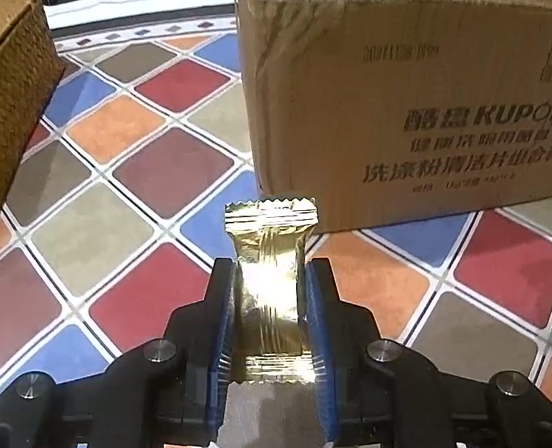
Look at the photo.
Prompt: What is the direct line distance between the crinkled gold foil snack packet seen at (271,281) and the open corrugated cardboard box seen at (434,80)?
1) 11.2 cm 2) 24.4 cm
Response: 1) 11.2 cm

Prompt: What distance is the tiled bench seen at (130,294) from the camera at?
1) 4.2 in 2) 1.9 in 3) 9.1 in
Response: 3) 9.1 in

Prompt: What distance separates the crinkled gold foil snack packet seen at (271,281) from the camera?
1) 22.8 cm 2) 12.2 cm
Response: 2) 12.2 cm

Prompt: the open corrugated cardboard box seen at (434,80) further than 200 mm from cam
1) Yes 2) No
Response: 2) No

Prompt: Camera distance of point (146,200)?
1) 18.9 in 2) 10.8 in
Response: 2) 10.8 in

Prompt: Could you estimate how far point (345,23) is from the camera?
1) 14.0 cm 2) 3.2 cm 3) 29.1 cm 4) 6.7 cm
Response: 1) 14.0 cm

